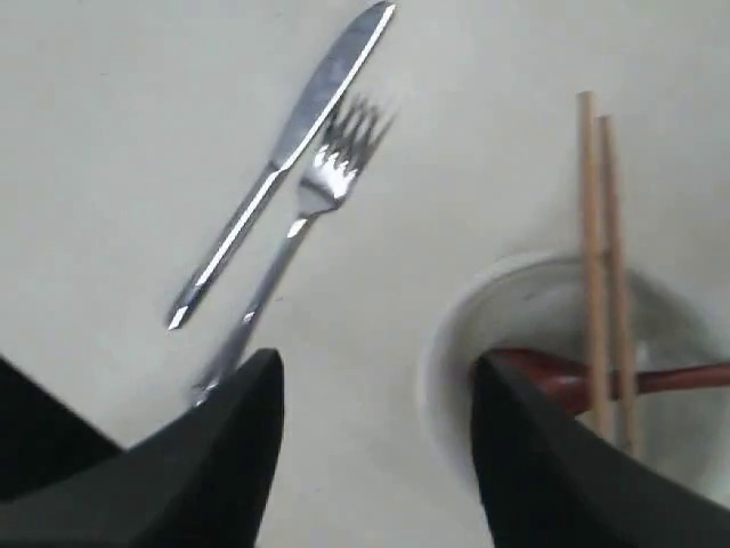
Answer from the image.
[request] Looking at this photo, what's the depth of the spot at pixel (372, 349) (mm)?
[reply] About 297 mm from the camera.
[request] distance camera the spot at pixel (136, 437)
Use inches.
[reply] 13.1 in from the camera.
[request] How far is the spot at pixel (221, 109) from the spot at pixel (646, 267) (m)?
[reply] I'd say 0.224 m.
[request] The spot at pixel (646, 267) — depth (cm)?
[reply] I'd estimate 26.5 cm.
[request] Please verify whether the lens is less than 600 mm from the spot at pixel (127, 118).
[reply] Yes.
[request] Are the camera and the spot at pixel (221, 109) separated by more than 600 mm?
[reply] No.
